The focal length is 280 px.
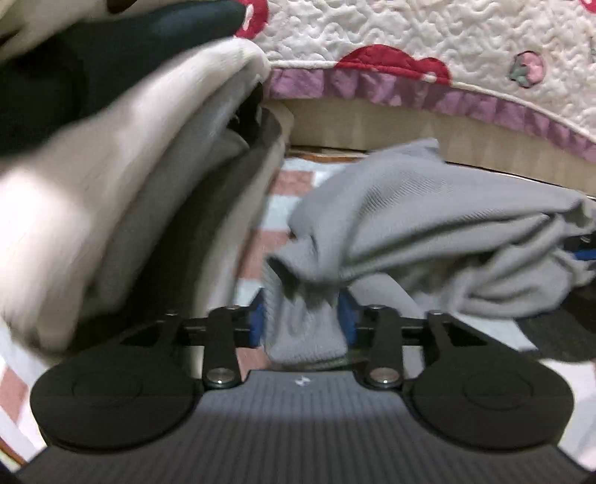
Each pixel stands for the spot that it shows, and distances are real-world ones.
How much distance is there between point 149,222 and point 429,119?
40.2cm

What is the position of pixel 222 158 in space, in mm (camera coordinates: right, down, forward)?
(-68, -65, 227)

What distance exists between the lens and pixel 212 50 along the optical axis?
16.8 centimetres

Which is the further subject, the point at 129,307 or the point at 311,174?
the point at 311,174

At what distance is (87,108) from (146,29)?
0.208ft

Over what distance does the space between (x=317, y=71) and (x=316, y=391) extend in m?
0.383

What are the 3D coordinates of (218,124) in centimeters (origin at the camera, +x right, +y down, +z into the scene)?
(-6.3, -8.4, 19.4)

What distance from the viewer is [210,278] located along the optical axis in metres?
0.197

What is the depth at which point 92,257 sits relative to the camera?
8.8 centimetres

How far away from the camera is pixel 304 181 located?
1.215 ft

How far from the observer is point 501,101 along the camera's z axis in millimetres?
304

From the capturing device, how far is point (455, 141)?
382 millimetres

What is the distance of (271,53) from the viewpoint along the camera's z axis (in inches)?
12.25

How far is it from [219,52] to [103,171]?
145mm

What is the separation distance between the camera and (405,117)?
37.8cm

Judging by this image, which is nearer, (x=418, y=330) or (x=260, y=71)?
(x=418, y=330)

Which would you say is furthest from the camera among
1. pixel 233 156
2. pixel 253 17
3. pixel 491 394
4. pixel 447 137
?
pixel 447 137

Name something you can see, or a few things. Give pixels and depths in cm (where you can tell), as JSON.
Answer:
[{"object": "grey waffle-knit sweatshirt", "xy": [428, 209]}, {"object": "patterned rug", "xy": [294, 182], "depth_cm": 36.9}]
